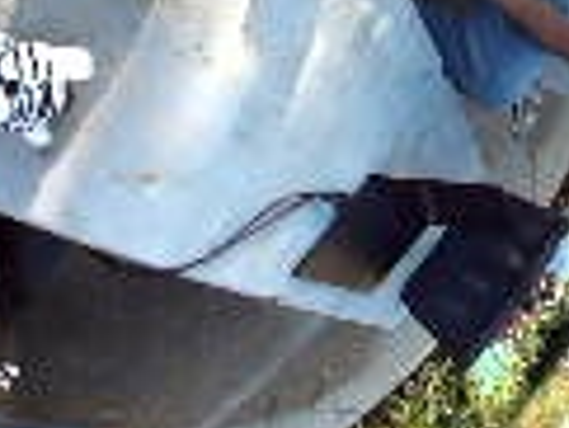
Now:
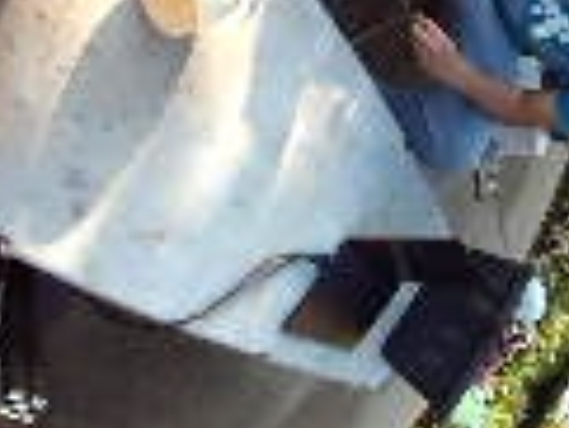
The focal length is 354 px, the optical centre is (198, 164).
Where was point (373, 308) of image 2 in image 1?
[394, 253]
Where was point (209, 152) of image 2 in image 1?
[203, 76]
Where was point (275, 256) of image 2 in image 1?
[287, 194]
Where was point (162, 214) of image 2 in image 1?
[150, 150]
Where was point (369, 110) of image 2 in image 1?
[403, 25]
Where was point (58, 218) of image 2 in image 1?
[24, 163]
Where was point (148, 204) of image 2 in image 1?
[132, 140]
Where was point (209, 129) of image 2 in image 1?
[202, 48]
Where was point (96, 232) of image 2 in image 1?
[71, 176]
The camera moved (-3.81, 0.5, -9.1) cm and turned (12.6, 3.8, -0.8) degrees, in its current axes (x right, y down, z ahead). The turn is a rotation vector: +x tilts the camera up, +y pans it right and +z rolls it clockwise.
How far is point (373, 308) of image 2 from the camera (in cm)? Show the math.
In image 1: (394, 253)
Lens distortion: too large to triangulate
Depth by eye ≈ 84.2 cm
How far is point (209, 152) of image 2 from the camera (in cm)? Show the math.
In image 1: (203, 76)
Lens distortion: small
Corrected for the turn = (203, 76) rotated by (-12.6, -3.8, 0.8) degrees = (180, 155)
Disparity in x = 180 − 209 = -29 px
Pixels from centre = 180 − 198 = -18 px
Depth = (focal length × move right − pixels from centre × move ahead) ÷ disparity = (354 × (-3.81) − (-18) × (-9.1)) ÷ (-29) = (-1348.74 − 163.8) ÷ (-29) = -1512.54 ÷ (-29) = 52.2 cm
